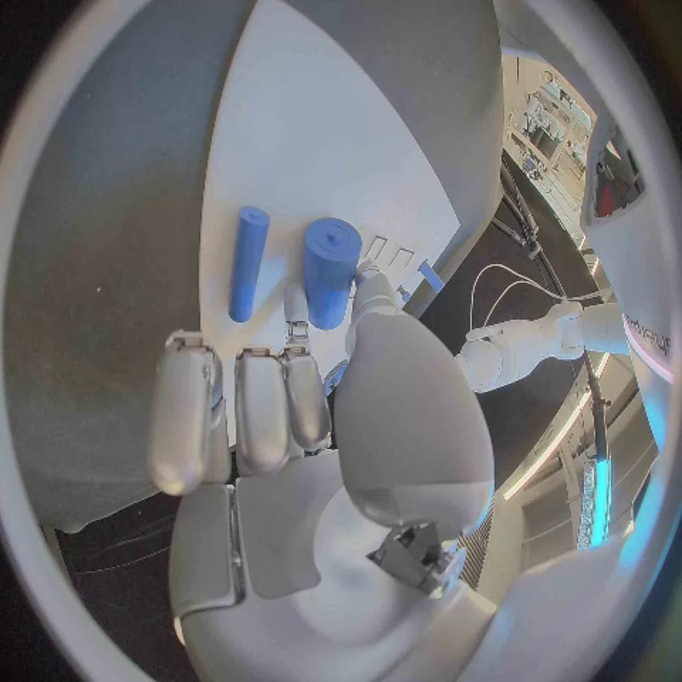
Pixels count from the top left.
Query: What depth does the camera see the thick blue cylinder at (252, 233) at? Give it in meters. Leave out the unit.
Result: 0.070
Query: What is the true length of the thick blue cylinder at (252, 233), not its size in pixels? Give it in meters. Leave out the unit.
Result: 0.048
